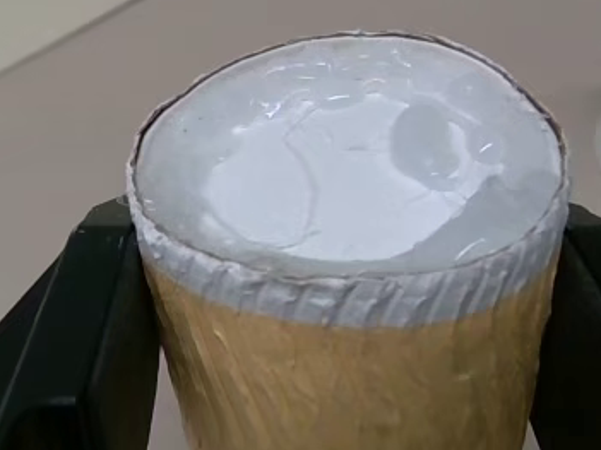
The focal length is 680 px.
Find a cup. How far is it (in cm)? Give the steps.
Position in the image: (348, 197)
Edges: (156, 303), (548, 297)
Size in the image = sqrt((548 - 156)^2 + (303 - 297)^2) = 392 px
Actual size ≈ 4.2 cm
Depth = focal length * actual size / size in the image = 680 * 4.2 / 392 = 7.3 cm
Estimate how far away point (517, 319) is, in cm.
6.8
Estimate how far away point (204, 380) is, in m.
0.073
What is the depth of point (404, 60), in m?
0.095
